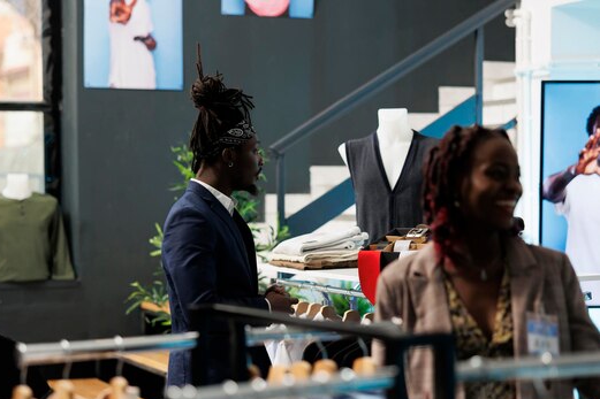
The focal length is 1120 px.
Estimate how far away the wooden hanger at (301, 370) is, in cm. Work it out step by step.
Edge pixels: (289, 370), (311, 370)
True size ≈ 4.0 cm
Size in the image = 311 - 289 = 22 px
Depth = focal length · true size / size in the image = 1120 · 4.0 / 22 = 203.6 cm
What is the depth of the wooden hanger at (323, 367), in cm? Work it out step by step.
Edge pixels: (312, 366), (337, 367)
True size ≈ 4.4 cm
Size in the image = √((337 - 312)² + (367 - 366)²) = 25 px
Depth = focal length · true size / size in the image = 1120 · 4.4 / 25 = 197.1 cm
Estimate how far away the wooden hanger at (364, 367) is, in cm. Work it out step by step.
Edge pixels: (352, 366), (376, 366)
True size ≈ 4.2 cm
Size in the image = 376 - 352 = 24 px
Depth = focal length · true size / size in the image = 1120 · 4.2 / 24 = 196.0 cm
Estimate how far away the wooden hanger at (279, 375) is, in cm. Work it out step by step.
Edge pixels: (268, 374), (287, 374)
True size ≈ 3.5 cm
Size in the image = 287 - 268 = 19 px
Depth = focal length · true size / size in the image = 1120 · 3.5 / 19 = 206.3 cm
